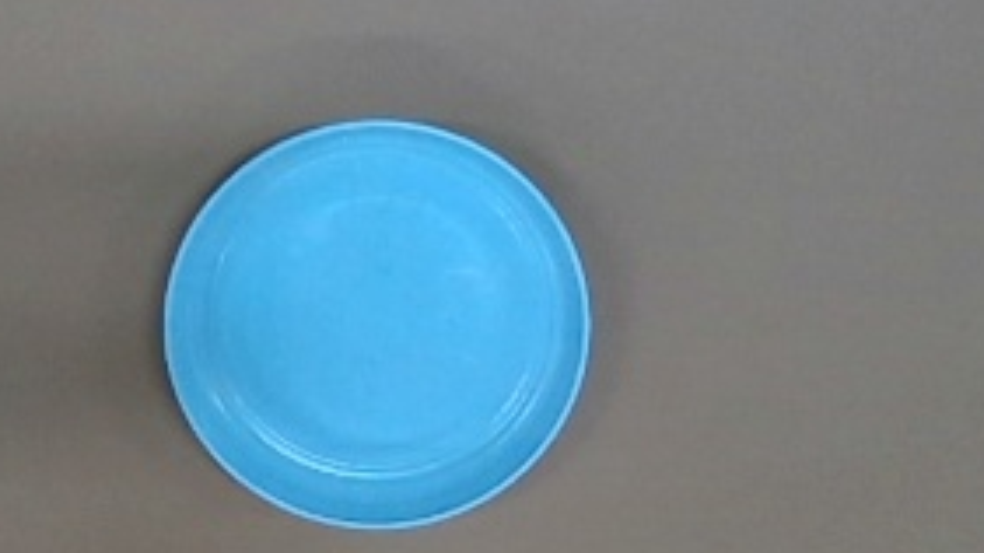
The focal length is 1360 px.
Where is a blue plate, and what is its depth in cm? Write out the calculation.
Pixel: (379, 313)
Edges: (230, 471), (524, 177)
Apparent span = √((524 − 230)² + (471 − 177)²) = 416 px
Actual span ≈ 19.8 cm
Distance from the camera = focal length × actual span ÷ apparent span = 1360 × 19.8 ÷ 416 = 64.7 cm
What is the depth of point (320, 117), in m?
0.637
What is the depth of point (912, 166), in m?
0.634
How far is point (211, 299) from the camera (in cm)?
64.1
